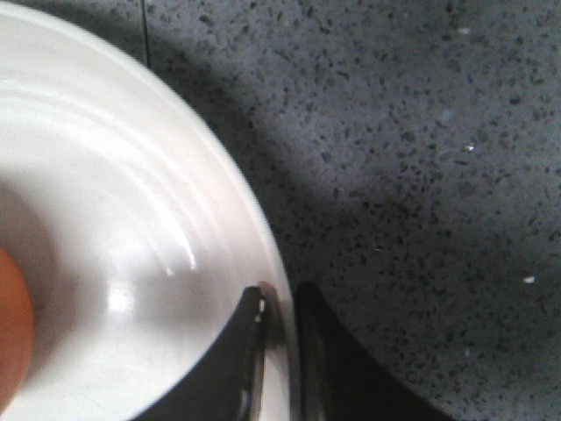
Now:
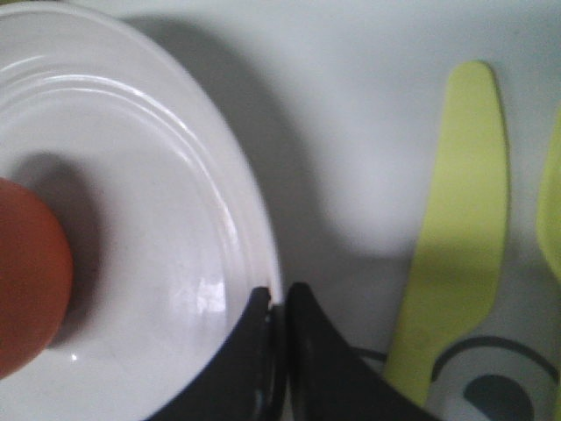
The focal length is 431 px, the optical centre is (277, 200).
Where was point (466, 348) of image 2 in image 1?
out of view
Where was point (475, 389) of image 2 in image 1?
out of view
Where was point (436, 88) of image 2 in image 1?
out of view
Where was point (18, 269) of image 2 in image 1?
out of view
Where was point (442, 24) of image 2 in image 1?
out of view
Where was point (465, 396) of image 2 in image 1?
out of view
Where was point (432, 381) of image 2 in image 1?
out of view
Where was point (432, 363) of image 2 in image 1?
out of view
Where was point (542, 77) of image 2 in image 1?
out of view
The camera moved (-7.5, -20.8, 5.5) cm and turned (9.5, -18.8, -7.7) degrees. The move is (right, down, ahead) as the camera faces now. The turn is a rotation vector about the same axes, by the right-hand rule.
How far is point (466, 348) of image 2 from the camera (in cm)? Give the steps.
Same point in image 1: out of view, so can't triangulate
Depth ≈ 11.5 cm
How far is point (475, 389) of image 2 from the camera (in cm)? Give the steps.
Same point in image 1: out of view, so can't triangulate
Depth ≈ 11.3 cm
